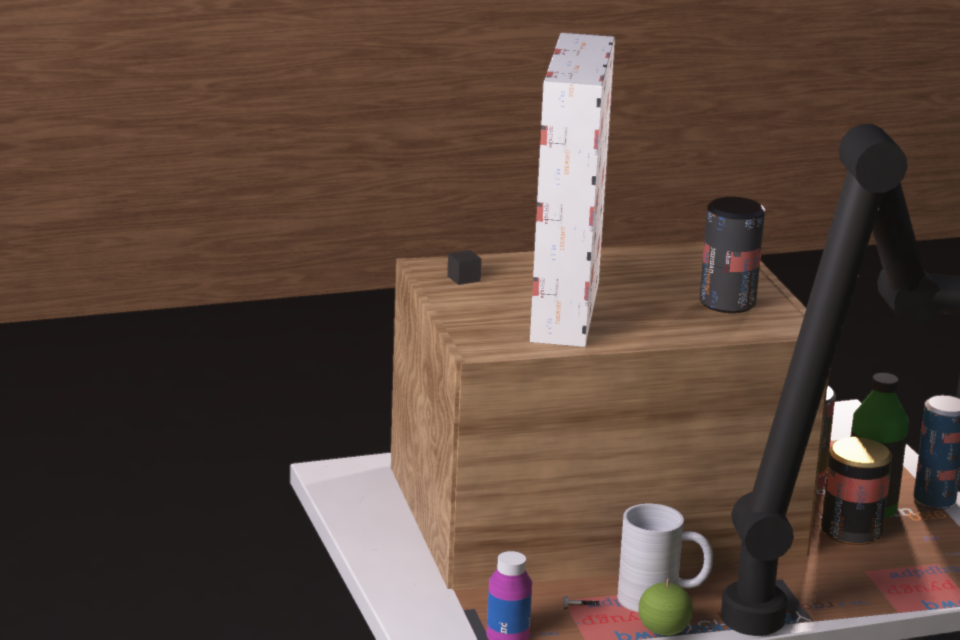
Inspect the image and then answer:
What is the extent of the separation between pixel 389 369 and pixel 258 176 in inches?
20.61

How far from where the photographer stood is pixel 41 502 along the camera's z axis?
157.09 inches

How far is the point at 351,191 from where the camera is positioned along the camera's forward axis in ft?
15.858

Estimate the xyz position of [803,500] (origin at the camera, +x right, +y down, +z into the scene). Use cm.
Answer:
(37.6, 21.0, 264.6)

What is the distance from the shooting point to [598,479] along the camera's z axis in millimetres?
2565

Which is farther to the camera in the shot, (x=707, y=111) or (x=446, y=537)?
(x=707, y=111)

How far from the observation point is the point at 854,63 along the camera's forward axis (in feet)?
16.754

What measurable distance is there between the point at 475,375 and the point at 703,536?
12.50 inches

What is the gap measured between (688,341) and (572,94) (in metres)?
0.326

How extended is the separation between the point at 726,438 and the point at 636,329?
6.38 inches

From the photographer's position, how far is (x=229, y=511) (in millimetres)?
3988

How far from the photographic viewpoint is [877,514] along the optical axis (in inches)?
106.28

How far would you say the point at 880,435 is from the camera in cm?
273.1

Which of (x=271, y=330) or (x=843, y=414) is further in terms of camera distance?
(x=271, y=330)

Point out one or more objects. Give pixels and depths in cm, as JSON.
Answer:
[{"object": "box", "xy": [571, 188], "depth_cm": 244.7}]

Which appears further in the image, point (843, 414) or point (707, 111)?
point (707, 111)

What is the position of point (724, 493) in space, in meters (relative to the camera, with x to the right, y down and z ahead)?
(0.281, 0.199, 2.615)

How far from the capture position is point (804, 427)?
242.8 centimetres
